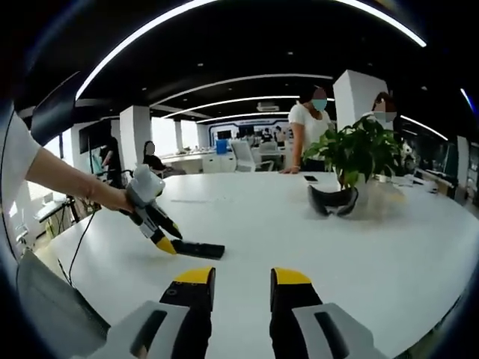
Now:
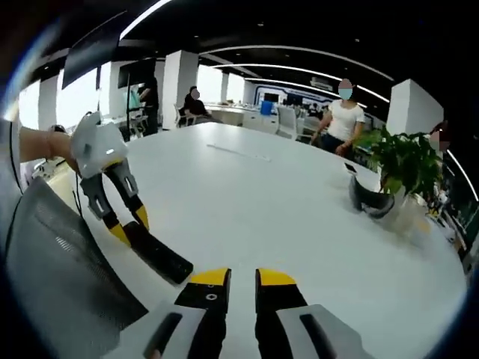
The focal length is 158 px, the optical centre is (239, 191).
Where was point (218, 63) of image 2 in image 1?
[169, 113]
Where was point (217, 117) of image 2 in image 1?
[179, 168]
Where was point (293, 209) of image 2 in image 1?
[261, 236]
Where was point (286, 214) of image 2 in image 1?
[255, 243]
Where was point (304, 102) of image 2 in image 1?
[256, 130]
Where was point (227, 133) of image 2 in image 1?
[190, 183]
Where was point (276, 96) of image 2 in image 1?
[229, 131]
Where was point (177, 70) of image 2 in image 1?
[131, 127]
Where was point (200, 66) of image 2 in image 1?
[153, 118]
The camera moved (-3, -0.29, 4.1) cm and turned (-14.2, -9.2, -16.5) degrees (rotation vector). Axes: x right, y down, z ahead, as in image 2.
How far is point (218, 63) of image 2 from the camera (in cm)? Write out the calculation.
Match in image 1: (169, 113)
Lens distortion: too large to triangulate
Depth ≈ 404.0 cm
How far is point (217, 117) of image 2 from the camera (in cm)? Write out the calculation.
Match in image 1: (179, 168)
Lens distortion: too large to triangulate
Depth ≈ 275.5 cm
